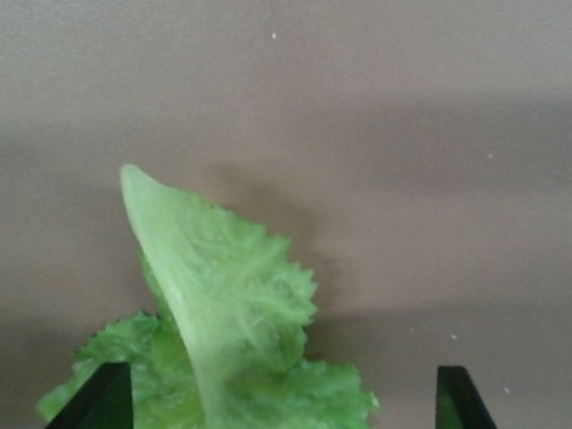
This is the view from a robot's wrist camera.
TCP correction for the lettuce at x=220, y=321 - Left by 20 mm and up by 17 mm.
